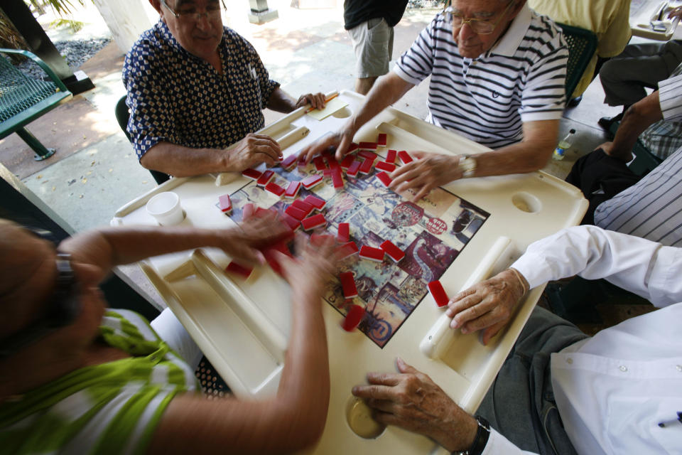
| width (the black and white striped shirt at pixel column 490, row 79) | 0.506 metres |
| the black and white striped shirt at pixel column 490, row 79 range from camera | 1.108 metres |
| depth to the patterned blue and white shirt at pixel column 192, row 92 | 1.120 metres |
